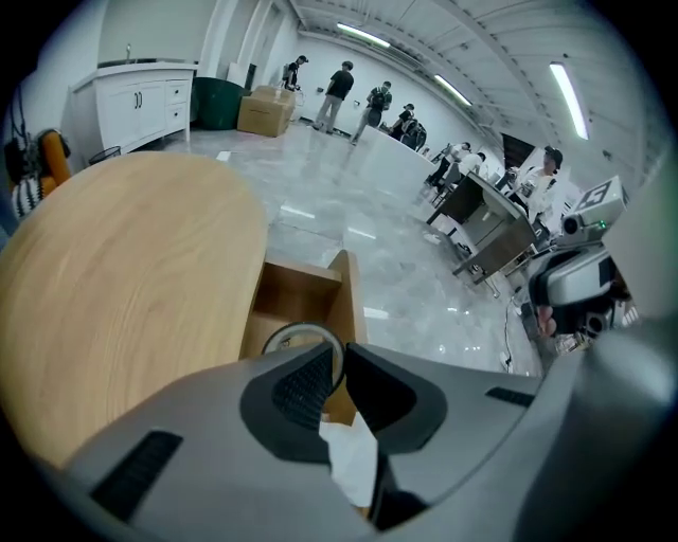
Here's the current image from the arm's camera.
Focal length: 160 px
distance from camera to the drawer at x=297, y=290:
8.3 inches
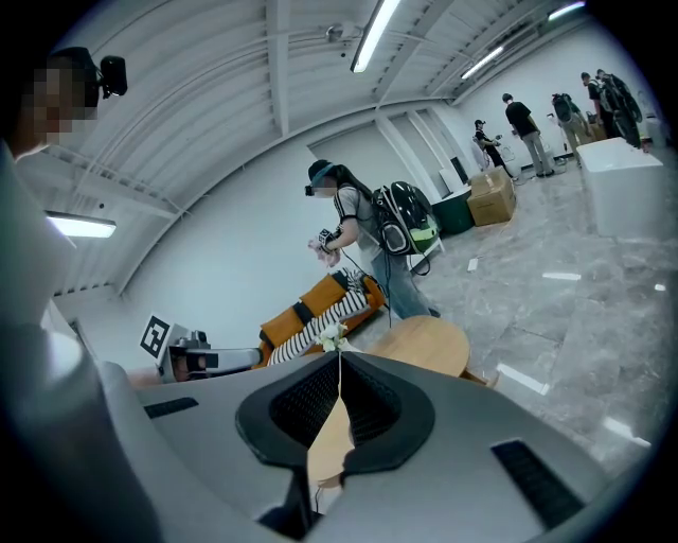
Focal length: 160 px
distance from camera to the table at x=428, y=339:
26.1 inches
